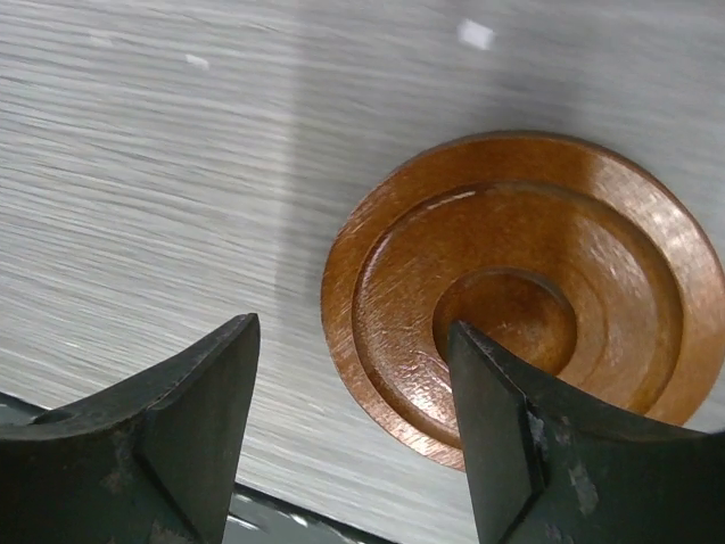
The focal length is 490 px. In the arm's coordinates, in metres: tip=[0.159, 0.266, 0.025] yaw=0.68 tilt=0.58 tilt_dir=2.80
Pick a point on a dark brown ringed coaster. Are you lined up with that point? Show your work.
Dark brown ringed coaster: at (518, 236)
Where the gripper would land: (353, 324)
Gap right in the image ≈ 0.046 m
Gap up in the image ≈ 0.033 m
Image right, in the arm's axes = (cos(yaw), sin(yaw)) = (cos(0.68), sin(0.68)) = (0.778, 0.629)
Image up, in the arm's axes = (-sin(yaw), cos(yaw)) = (-0.629, 0.778)
Move = gap right * image right + gap up * image up = 0.046 * (0.778, 0.629) + 0.033 * (-0.629, 0.778) = (0.015, 0.055) m
New position = tip + move = (0.159, 0.266) + (0.015, 0.055) = (0.174, 0.321) m
Distance to move = sqrt(0.015^2 + 0.055^2) = 0.057 m
Lined up (within 0.02 m)? 0.057 >= 0.02, so no
